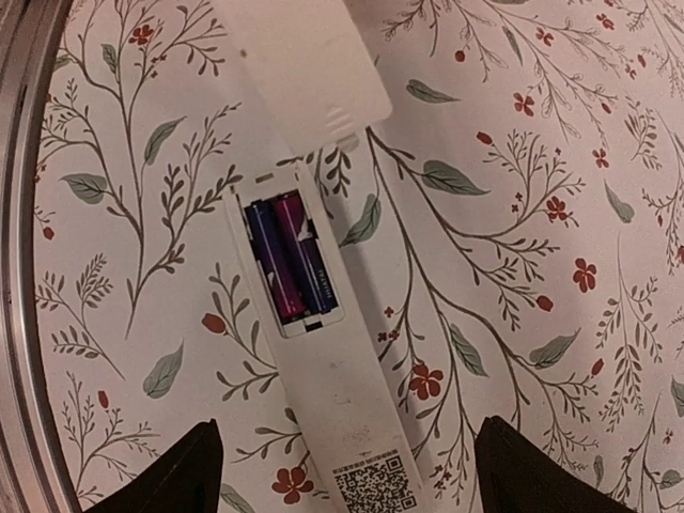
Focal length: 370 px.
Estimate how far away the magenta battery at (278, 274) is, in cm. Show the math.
Real size ≈ 4.5 cm
Endpoints: (254, 202), (293, 319)
Apparent size = √((293 − 254)² + (319 − 202)²) = 123 px
Distance = focal length × real size ÷ apparent size = 370 × 4.5 ÷ 123 = 13.5 cm
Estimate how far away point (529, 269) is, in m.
0.153
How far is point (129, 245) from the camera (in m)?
0.146
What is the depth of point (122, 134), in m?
0.152
